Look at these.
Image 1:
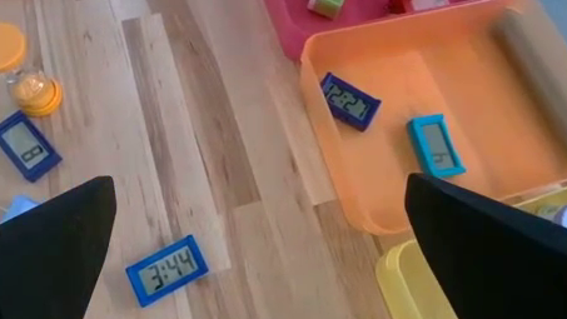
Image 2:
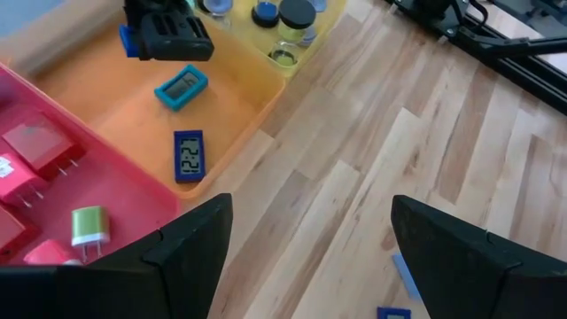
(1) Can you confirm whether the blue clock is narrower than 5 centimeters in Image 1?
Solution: yes
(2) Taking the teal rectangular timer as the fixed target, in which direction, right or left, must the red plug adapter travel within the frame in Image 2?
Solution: right
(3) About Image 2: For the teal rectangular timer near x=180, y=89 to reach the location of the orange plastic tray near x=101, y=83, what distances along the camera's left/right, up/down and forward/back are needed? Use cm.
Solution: left 9.9 centimeters; up 0.7 centimeters; back 0.6 centimeters
